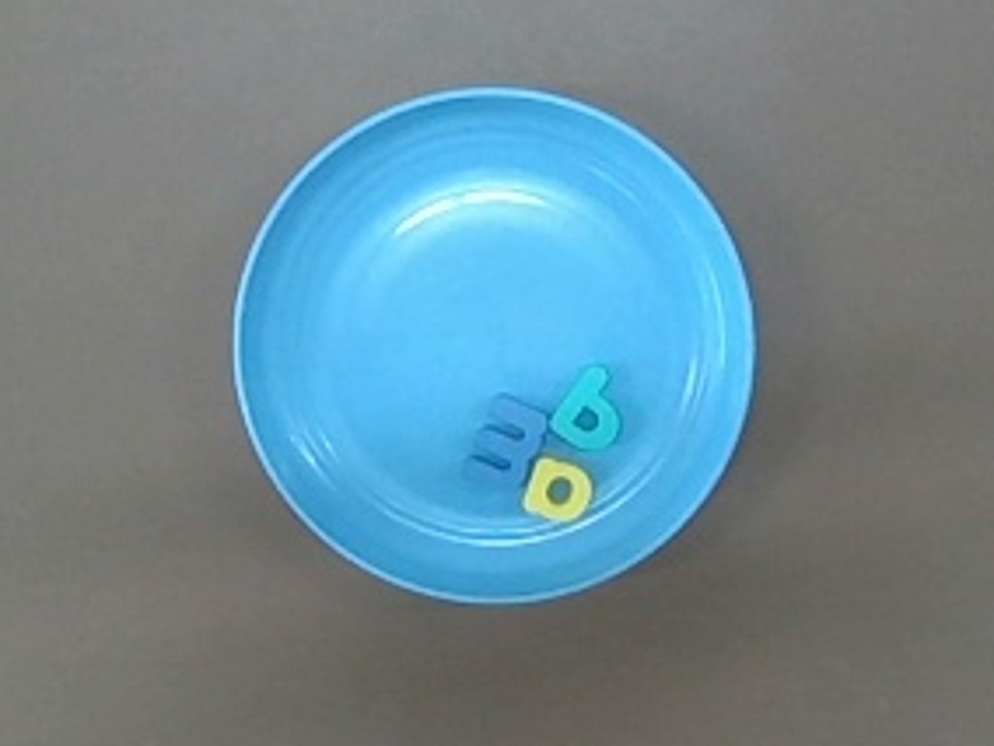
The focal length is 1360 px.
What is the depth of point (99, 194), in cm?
53.3
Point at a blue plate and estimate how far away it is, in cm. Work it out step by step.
Location: (491, 299)
Edges: (236, 344), (754, 344)
Size in pixels = 754 − 236 = 518 px
Physical size ≈ 19.6 cm
Distance = focal length × physical size ÷ size in pixels = 1360 × 19.6 ÷ 518 = 51.5 cm
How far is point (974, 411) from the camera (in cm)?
53.7
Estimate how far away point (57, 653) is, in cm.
56.3
